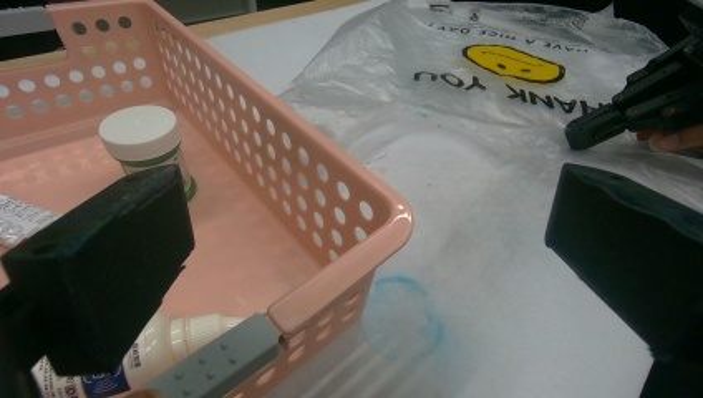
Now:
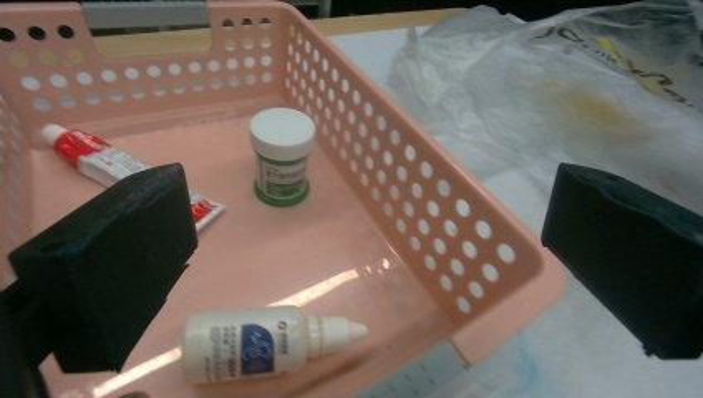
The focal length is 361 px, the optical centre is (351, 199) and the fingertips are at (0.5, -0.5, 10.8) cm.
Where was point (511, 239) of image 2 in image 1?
[365, 194]
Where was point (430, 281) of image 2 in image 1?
[322, 259]
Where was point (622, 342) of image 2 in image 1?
[531, 283]
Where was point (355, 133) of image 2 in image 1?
[229, 120]
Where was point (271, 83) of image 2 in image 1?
[153, 87]
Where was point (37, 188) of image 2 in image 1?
out of view
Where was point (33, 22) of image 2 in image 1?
out of view
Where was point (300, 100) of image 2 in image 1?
[183, 99]
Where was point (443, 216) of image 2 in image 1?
[312, 186]
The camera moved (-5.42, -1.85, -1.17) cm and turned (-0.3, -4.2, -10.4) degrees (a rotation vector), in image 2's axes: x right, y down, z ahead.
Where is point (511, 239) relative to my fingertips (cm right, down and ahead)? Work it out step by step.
In image 1: (365, 194)
Lens distortion: small
Corrected for the turn = (365, 194) rotated by (0.3, 4.2, 10.4) degrees = (392, 197)
Parallax in x = 392 - 511 = -119 px
Pixels from centre = 392 - 351 = 41 px
Depth = (focal length * move right - pixels from centre * move ahead) / parallax = (361 * (-5.42) - 41 * (-1.17)) / (-119) = (-1956.62 - (-47.97)) / (-119) = -1908.65 / (-119) = 16.0 cm
Right of the camera = (x - centre x) * depth / focal length = (511 - 351) * 16.0 / 361 = 7.1 cm
Down from the camera = (y - centre y) * depth / focal length = (239 - 199) * 16.0 / 361 = 1.8 cm
From the fingertips = (right, down, depth) - fingertips = (7.1, 1.8, 16.0) - (0.5, -0.5, 10.8) = (6.6, 2.3, 5.2) cm
Between the fingers? no
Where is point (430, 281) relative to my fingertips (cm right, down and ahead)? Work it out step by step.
In image 1: (322, 259)
Lens distortion: small
Corrected for the turn = (322, 259) rotated by (0.3, 4.2, 10.4) degrees = (338, 253)
Parallax in x = 338 - 430 = -92 px
Pixels from centre = 338 - 351 = -13 px
Depth = (focal length * move right - pixels from centre * move ahead) / parallax = (361 * (-5.42) - (-13) * (-1.17)) / (-92) = (-1956.62 - 15.21) / (-92) = -1971.83 / (-92) = 21.4 cm
Right of the camera = (x - centre x) * depth / focal length = (430 - 351) * 21.4 / 361 = 4.7 cm
Down from the camera = (y - centre y) * depth / focal length = (281 - 199) * 21.4 / 361 = 4.9 cm
From the fingertips = (right, down, depth) - fingertips = (4.7, 4.9, 21.4) - (0.5, -0.5, 10.8) = (4.2, 5.4, 10.6) cm
Between the fingers? no
